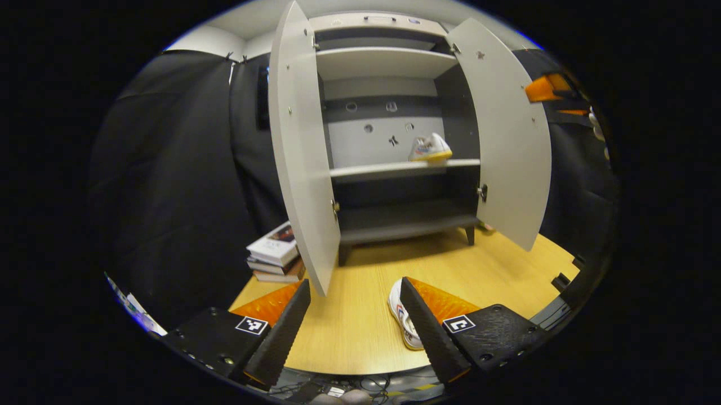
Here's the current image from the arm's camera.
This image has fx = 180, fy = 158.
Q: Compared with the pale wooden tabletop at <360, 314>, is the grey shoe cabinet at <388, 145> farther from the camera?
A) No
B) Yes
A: B)
